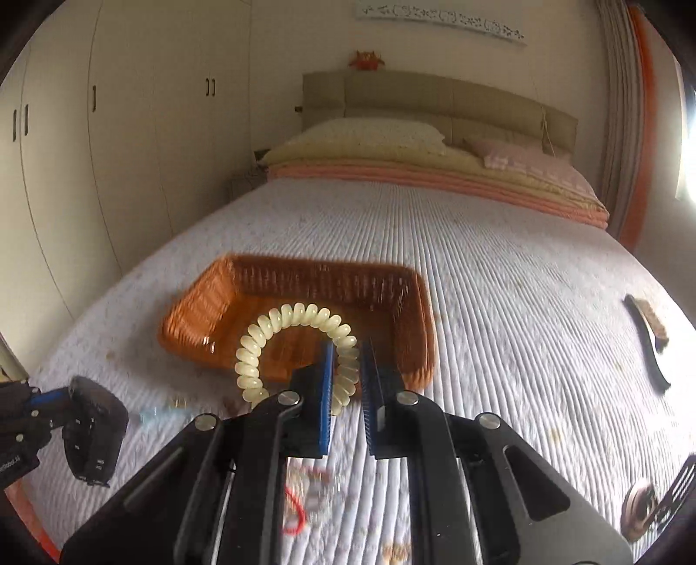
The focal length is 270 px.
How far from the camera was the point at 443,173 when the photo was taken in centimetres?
100.9

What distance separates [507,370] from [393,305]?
0.586ft

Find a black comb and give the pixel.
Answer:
(683, 483)

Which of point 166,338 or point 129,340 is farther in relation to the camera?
point 129,340

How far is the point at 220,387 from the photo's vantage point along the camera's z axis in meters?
0.263

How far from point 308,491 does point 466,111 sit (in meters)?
1.802

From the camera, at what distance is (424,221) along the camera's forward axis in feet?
2.309

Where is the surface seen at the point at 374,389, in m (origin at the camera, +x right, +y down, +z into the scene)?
(0.010, 0.037, 0.088)

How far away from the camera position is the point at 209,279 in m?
0.329

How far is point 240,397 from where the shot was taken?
254 millimetres

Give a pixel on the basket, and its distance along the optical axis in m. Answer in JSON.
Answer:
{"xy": [196, 313], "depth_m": 0.296}

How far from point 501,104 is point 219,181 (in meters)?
1.908

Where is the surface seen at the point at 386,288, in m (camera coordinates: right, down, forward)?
(0.054, 0.007, 0.357)

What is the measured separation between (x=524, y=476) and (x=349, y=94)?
180.3 cm

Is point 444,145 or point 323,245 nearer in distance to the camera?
point 323,245

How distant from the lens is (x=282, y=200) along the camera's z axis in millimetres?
826

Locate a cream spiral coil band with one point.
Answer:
(279,326)

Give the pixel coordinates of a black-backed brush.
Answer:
(648,343)

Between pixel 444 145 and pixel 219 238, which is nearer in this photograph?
pixel 219 238

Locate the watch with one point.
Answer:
(94, 430)

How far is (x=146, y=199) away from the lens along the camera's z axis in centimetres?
102.4

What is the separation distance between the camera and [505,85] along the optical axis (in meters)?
1.180

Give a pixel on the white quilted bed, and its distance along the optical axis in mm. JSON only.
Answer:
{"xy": [500, 304], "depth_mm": 394}
